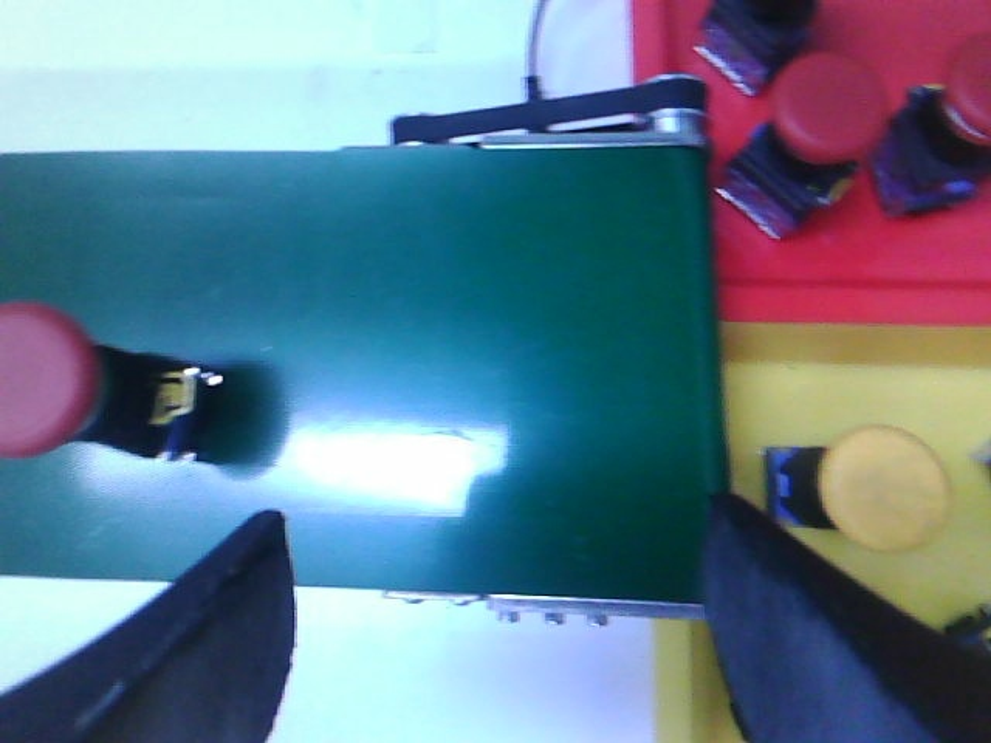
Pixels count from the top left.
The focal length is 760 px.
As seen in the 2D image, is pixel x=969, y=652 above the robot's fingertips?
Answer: No.
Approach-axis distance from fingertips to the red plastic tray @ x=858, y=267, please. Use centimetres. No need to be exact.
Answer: 21 cm from the fingertips.
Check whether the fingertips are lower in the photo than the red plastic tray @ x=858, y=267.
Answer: Yes.
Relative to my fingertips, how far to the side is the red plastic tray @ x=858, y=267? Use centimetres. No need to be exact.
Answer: 15 cm right or so.
